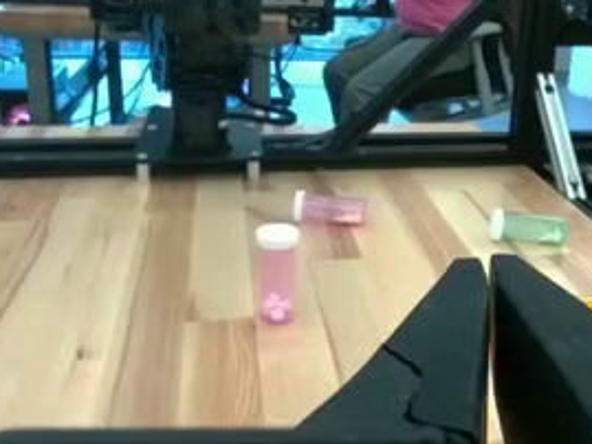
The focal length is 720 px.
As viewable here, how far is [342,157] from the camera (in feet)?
2.541

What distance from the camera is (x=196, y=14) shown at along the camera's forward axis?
53.8 centimetres

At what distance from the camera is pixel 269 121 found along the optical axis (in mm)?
818

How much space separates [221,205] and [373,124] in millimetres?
195

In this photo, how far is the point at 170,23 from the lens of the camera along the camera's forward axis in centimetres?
55.8

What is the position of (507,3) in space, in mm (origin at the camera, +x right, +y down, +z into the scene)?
(231, -240, 742)

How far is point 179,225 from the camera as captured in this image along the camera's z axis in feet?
2.081

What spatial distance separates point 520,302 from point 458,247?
0.519 meters

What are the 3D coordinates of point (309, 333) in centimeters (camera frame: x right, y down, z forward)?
(1.1, 7.1, 47.2)

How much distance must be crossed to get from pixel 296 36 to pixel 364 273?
0.228m

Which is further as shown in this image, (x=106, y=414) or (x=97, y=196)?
(x=97, y=196)

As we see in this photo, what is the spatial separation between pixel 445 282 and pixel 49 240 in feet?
1.815

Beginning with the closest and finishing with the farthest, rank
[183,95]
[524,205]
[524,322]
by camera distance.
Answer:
[524,322] → [524,205] → [183,95]

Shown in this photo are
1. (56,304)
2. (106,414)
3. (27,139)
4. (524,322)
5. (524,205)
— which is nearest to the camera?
(524,322)

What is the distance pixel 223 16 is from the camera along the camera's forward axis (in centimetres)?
53.5

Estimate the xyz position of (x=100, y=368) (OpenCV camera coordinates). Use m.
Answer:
(-0.109, 0.083, 0.442)

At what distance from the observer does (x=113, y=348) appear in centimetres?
46.2

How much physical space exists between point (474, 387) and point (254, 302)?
1.472ft

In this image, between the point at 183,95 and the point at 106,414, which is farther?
the point at 183,95

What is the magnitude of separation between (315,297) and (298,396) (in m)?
0.114

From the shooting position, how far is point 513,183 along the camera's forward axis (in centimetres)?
73.5

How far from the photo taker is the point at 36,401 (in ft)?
1.358

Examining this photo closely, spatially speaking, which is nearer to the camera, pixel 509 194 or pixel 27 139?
pixel 509 194
